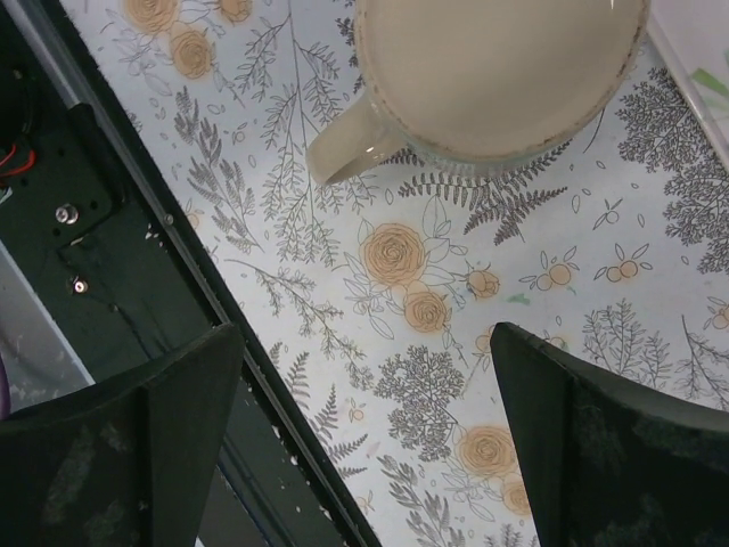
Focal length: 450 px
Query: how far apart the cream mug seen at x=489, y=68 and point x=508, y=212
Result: 15.3 cm
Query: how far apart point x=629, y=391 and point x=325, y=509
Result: 30.6 cm
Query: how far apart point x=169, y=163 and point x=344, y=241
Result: 12.8 cm
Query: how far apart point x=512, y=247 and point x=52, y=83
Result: 31.7 cm
